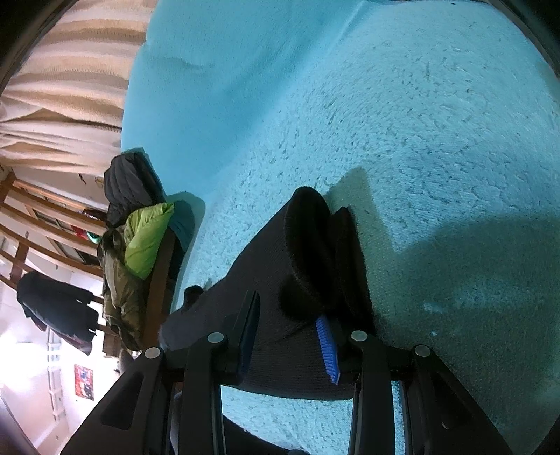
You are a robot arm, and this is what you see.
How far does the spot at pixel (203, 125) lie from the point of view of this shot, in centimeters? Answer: 52.1 centimeters from the camera.
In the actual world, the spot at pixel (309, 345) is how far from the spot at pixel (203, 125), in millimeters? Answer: Around 615 millimeters.
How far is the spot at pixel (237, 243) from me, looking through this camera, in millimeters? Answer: I'd estimate 308 millimeters.
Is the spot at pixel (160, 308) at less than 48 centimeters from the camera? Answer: No.
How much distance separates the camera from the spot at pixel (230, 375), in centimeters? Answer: Somewhere near 6.3 centimeters.
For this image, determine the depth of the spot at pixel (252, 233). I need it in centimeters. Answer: Looks like 27.0 centimeters.
